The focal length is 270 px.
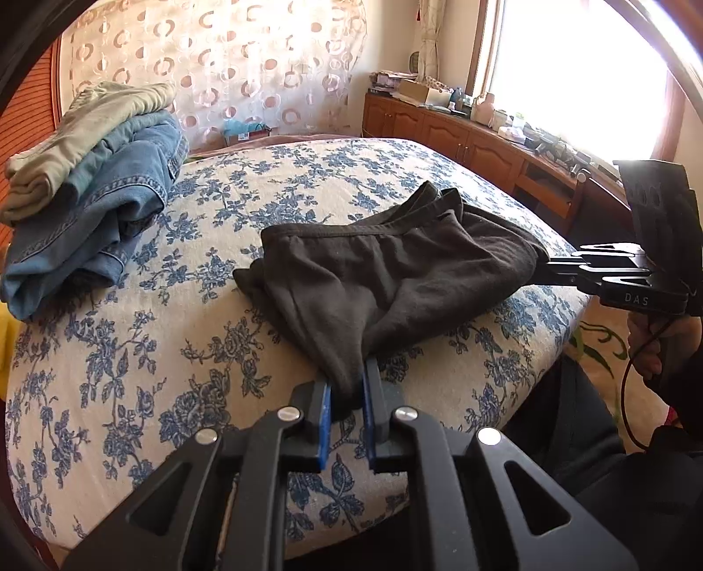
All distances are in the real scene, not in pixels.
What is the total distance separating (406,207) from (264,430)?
0.726ft

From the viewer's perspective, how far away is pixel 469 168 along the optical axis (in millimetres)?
1332

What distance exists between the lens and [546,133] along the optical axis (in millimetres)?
1056

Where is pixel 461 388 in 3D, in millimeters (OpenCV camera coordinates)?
(66, 57, 143)

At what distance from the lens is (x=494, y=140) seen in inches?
43.90

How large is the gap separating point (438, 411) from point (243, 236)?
202 millimetres

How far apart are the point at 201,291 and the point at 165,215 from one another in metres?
0.145

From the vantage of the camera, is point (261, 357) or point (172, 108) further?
point (172, 108)

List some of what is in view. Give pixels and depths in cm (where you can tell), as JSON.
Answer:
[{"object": "wooden cabinet", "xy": [462, 141], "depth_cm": 130.2}, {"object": "blue-flowered bed cover", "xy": [176, 352], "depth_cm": 13.9}, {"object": "floor", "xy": [593, 347]}, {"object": "pale green garment", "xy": [88, 132]}]

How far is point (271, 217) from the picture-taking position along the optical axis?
0.808 ft

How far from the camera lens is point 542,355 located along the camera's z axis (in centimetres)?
16.4

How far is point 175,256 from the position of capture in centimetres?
19.6

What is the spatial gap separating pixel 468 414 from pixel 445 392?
19mm

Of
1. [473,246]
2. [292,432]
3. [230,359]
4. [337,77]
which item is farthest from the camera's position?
[337,77]

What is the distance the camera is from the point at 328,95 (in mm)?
1716

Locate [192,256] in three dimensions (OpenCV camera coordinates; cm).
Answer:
(-13.2, -3.0, 19.8)

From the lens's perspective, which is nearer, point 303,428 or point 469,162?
point 303,428

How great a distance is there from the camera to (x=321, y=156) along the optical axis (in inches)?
14.94
